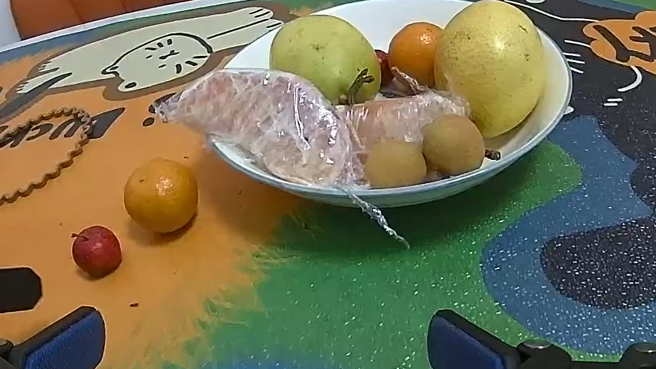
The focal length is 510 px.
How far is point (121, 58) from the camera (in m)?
0.494
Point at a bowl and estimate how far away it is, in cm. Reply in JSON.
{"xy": [379, 18], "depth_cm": 33.7}
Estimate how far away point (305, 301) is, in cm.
21.6
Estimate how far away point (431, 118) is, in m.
0.226
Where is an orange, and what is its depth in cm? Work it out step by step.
Position in the image: (160, 190)
Endpoints: (160, 158), (160, 233)
Size in the image = 233 - 158 = 75 px
Actual size ~ 3.8 cm
Depth = focal length * actual size / size in the image = 510 * 3.8 / 75 = 25.8 cm
